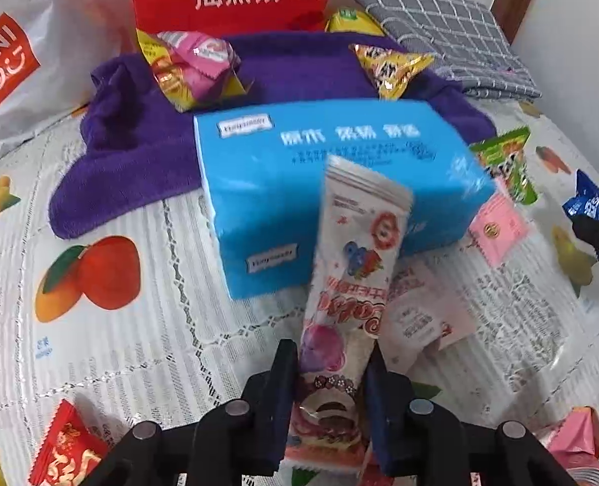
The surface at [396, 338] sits 12.6 cm from the camera.
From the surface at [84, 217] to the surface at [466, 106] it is 33.0 cm.
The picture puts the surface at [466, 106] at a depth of 24.8 cm.
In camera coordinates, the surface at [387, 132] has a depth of 15.2 cm.
